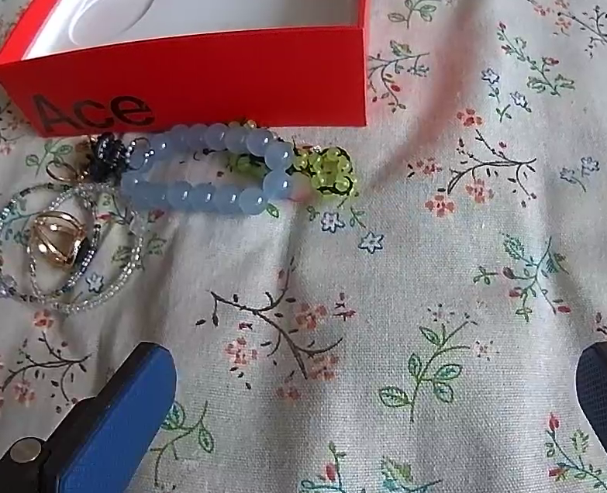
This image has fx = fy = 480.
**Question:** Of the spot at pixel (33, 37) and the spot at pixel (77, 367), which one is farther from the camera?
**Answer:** the spot at pixel (33, 37)

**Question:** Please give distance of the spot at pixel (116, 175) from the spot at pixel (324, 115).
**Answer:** about 103 mm

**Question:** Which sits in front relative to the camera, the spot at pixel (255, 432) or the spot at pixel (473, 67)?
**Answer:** the spot at pixel (255, 432)

